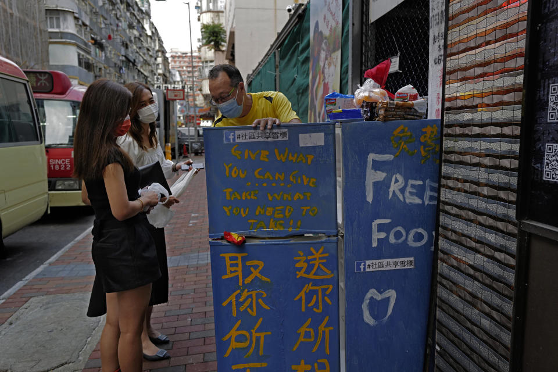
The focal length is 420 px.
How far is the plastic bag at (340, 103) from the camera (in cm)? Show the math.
Edges: (324, 106), (355, 106)
Physical span ≈ 19.8 cm
Apparent span = 355 − 324 = 31 px
Distance = focal length × physical span ÷ apparent span = 420 × 19.8 ÷ 31 = 268.3 cm
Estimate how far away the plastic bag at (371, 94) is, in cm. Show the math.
Edges: (353, 99), (387, 92)
Physical span ≈ 19.5 cm
Apparent span = √((387 − 353)² + (99 − 92)²) = 35 px
Distance = focal length × physical span ÷ apparent span = 420 × 19.5 ÷ 35 = 234.0 cm
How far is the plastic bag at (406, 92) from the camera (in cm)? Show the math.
Edges: (394, 95), (418, 95)
Physical span ≈ 13.5 cm
Apparent span = 418 − 394 = 24 px
Distance = focal length × physical span ÷ apparent span = 420 × 13.5 ÷ 24 = 236.2 cm
